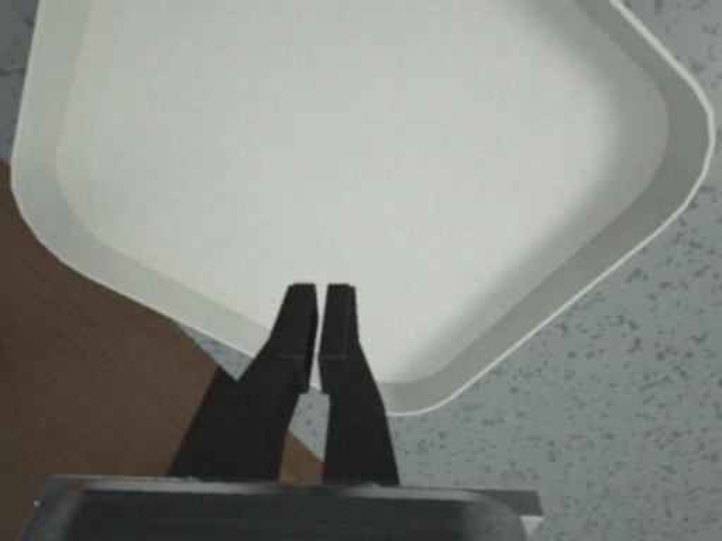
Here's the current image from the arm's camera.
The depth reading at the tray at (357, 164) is 9 in.
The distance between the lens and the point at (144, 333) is 49 in.
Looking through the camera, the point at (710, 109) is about 7 in away.
